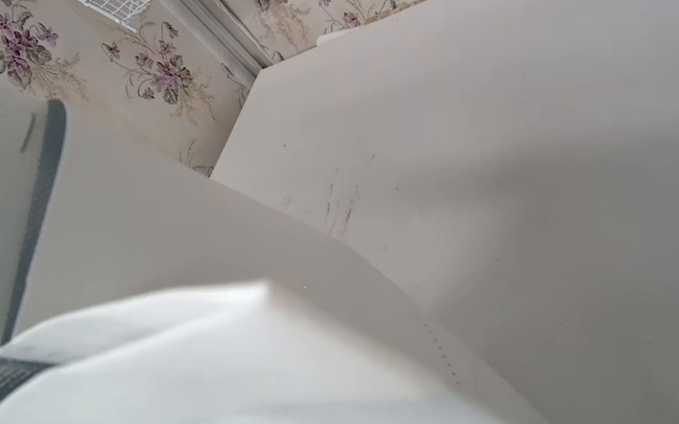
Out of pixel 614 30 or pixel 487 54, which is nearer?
pixel 614 30

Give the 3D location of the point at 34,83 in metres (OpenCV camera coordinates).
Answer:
(-0.372, -0.145, 0.577)

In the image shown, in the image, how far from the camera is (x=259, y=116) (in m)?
0.682

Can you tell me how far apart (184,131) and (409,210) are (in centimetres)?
42.7

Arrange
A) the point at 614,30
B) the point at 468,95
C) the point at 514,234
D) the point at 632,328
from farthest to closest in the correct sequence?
the point at 468,95, the point at 614,30, the point at 514,234, the point at 632,328

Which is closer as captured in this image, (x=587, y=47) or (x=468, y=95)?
(x=587, y=47)

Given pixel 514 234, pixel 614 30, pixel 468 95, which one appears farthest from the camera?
pixel 468 95

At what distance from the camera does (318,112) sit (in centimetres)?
58.6

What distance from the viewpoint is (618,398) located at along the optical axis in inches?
10.17

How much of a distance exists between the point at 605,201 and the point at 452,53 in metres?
0.220

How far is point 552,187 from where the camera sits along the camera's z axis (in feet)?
1.134

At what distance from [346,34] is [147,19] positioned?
0.919ft

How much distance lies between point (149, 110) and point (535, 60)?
49.0cm

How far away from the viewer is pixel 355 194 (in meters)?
0.466

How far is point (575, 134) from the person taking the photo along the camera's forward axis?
0.357 metres

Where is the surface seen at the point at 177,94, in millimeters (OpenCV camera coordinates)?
(-236, -157, 711)

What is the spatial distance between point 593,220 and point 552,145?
67 millimetres

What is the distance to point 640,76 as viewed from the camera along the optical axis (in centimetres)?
35.2

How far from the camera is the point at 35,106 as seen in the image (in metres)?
0.116

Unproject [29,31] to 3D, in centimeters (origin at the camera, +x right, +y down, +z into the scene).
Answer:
(-37.5, -20.2, 57.5)

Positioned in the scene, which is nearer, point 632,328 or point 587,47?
point 632,328

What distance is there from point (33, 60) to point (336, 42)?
372mm

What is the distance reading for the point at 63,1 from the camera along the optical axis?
1.988 ft
